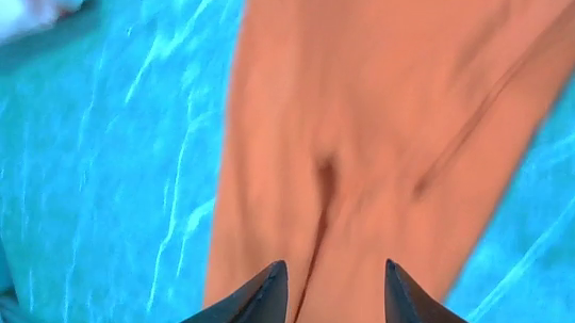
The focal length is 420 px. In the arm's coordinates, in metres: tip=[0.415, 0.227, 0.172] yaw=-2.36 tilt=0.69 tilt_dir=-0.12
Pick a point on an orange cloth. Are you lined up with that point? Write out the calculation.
Orange cloth: pixel (396, 86)
Spot straight below the gripper: (451, 173)
Error right in the image ≈ -0.040 m
Error up in the image ≈ 0.055 m
Image right, in the arm's axes = (cos(yaw), sin(yaw)) = (cos(-2.36), sin(-2.36)) = (-0.710, -0.704)
Image up, in the arm's axes = (-sin(yaw), cos(yaw)) = (0.704, -0.710)
Move = error right × image right + error up × image up = -0.040 × (-0.710, -0.704) + 0.055 × (0.704, -0.710) = (0.067, -0.011) m
New position = tip + move = (0.415, 0.227) + (0.067, -0.011) = (0.482, 0.216) m
Length of the move = √(0.067² + (-0.011)²) = 0.068 m
Lined up (within 0.02 m)? 0.068 ≥ 0.02, so no
